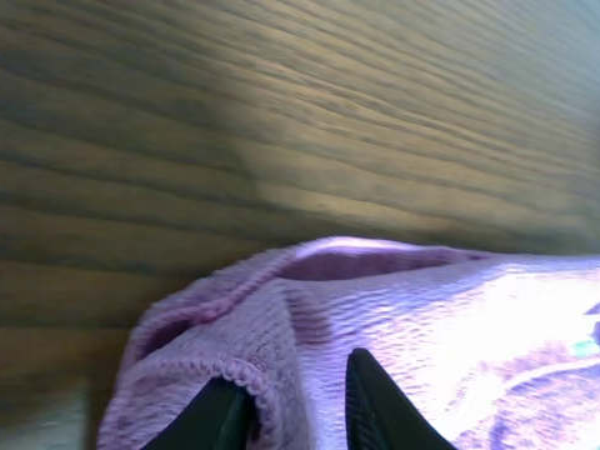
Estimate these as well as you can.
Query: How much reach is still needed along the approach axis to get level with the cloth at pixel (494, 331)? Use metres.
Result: It's 0.068 metres.
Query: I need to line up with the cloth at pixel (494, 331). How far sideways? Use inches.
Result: It comes to 3.4 inches right.
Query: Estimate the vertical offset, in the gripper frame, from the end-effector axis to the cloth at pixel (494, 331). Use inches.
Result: It's 1.9 inches down.
